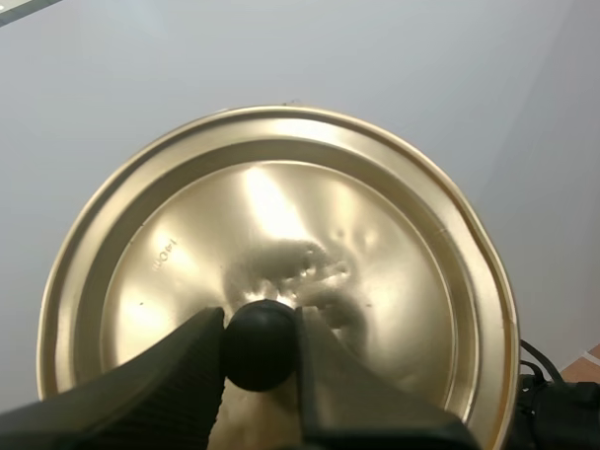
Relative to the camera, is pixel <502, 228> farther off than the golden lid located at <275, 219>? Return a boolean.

True

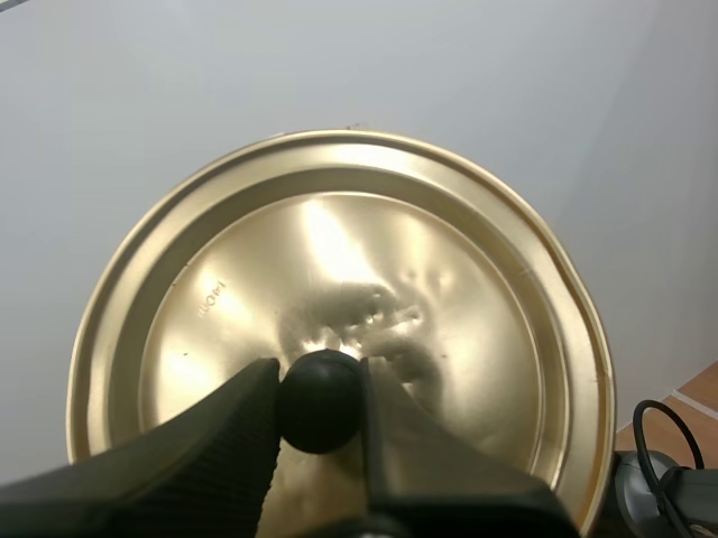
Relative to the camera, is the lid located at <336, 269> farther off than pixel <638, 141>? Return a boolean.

False

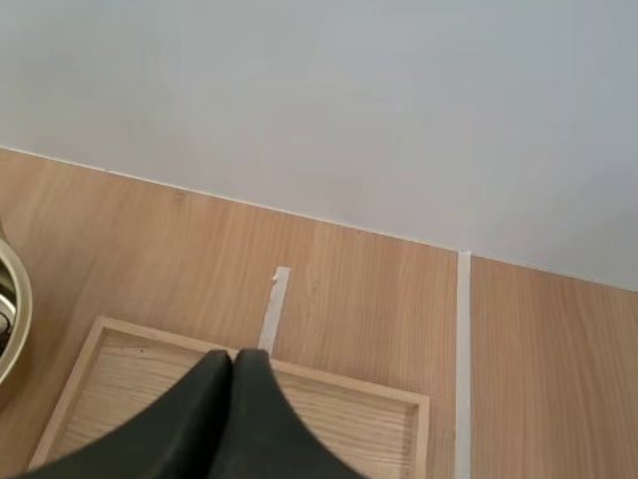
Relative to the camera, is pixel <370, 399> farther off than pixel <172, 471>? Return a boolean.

True

